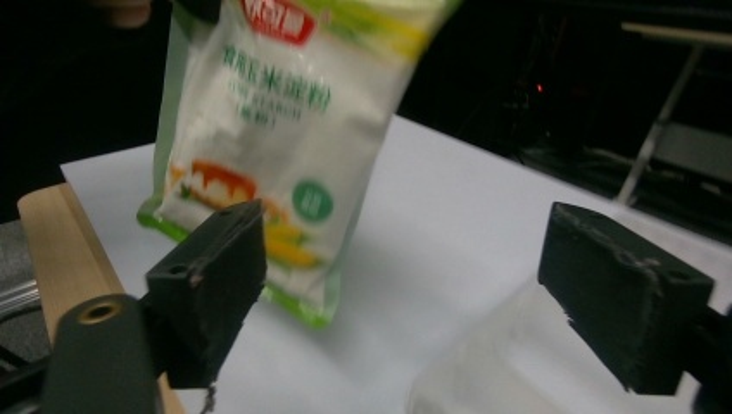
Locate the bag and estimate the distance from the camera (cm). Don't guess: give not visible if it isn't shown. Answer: column 285, row 147, 20 cm
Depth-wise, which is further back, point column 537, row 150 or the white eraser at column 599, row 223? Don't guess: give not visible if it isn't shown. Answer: not visible
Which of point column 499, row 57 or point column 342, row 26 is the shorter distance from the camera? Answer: point column 342, row 26
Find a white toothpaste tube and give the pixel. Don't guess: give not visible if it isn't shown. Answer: not visible
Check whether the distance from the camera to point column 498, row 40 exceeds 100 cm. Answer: Yes.
